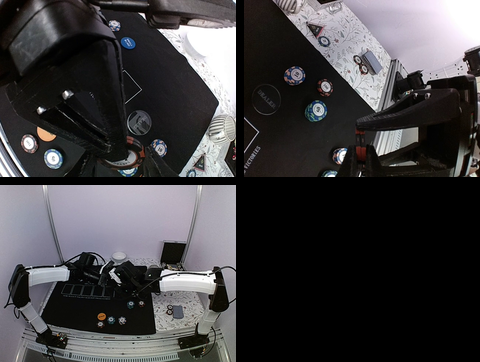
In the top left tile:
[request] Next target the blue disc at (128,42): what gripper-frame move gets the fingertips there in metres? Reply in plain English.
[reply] Should be 0.030 metres right, 0.054 metres up and 0.339 metres forward.
